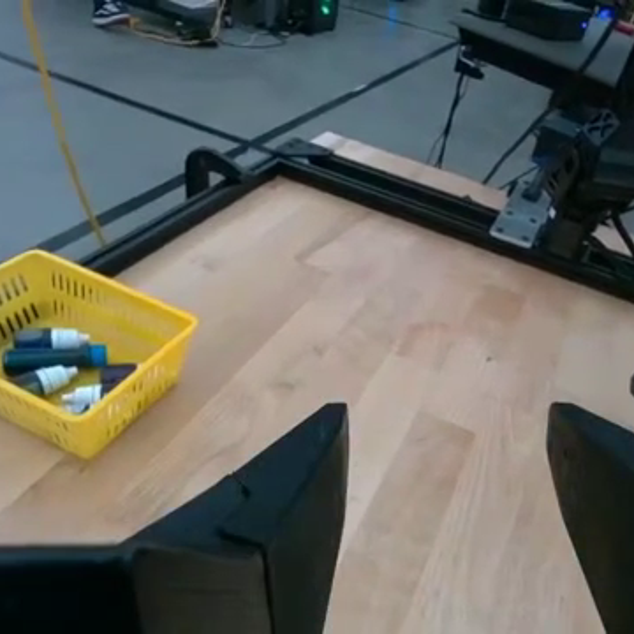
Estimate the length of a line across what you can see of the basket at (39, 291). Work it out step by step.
Actual size ≈ 11.9 cm
Edge pixels: (0, 415), (75, 265)
Apparent size = √((75 - 0)² + (415 - 265)²) = 168 px
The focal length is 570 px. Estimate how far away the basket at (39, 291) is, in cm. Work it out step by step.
Distance = focal length · actual size / apparent size = 570 · 11.9 / 168 = 40.4 cm
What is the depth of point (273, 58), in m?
3.79
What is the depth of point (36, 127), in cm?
244.5
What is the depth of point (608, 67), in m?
0.93
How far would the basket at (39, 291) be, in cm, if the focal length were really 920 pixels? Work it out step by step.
Distance = focal length · actual size / apparent size = 920 · 11.9 / 168 = 65.2 cm
